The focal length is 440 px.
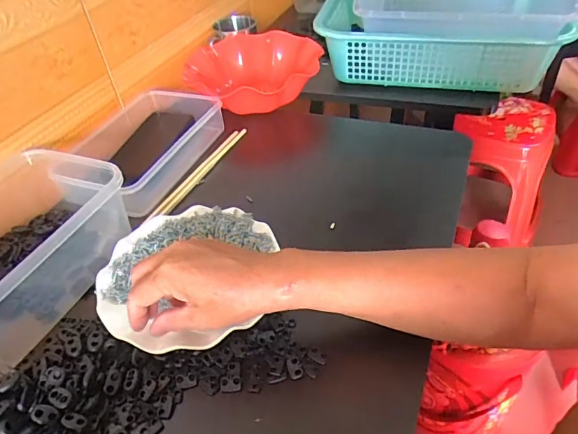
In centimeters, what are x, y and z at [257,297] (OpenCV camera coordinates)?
(-2.4, 6.2, 34.2)

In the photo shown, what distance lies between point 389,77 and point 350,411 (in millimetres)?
554

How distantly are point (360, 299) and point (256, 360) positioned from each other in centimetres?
11.2

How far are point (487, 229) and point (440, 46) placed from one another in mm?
303

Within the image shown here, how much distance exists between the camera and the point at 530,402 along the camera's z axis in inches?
34.32

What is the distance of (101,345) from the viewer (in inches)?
16.08

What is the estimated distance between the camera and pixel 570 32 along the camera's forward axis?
0.609 metres

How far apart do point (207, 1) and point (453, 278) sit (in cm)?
84.9

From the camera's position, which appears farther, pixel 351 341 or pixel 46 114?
pixel 46 114

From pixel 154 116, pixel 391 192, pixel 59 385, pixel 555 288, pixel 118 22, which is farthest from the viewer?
pixel 154 116

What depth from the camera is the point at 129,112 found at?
2.359 feet

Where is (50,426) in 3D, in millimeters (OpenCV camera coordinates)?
(-186, 164, 348)

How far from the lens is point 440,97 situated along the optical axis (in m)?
0.703

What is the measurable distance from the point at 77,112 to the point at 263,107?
0.887 feet

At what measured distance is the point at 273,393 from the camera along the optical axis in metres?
0.373

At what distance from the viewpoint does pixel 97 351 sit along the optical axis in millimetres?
404

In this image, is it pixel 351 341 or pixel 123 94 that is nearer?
pixel 351 341

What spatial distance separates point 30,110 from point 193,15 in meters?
0.421

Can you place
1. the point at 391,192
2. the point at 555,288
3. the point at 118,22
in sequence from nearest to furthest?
the point at 555,288 → the point at 391,192 → the point at 118,22

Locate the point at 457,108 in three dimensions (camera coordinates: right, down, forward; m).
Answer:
(0.264, -0.169, 0.695)

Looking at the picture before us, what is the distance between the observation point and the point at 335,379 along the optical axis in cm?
37.8

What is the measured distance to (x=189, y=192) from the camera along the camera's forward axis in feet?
1.991
